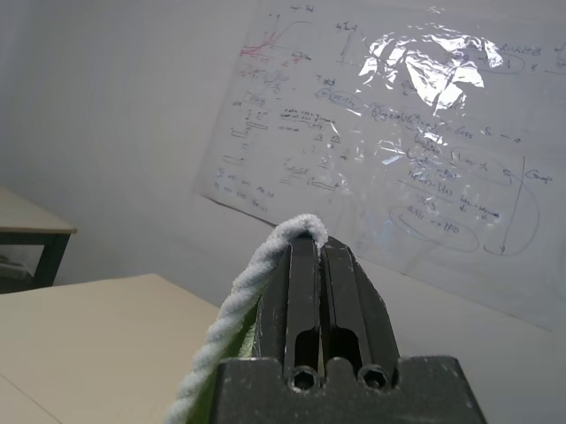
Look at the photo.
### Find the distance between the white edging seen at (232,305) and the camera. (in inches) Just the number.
5.1

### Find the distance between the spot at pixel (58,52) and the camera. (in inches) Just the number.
67.7

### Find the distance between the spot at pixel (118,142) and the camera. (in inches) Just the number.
62.0

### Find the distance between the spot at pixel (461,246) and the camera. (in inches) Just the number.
43.8

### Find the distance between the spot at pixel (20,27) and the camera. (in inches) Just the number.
71.1

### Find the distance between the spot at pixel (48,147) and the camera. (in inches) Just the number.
67.3

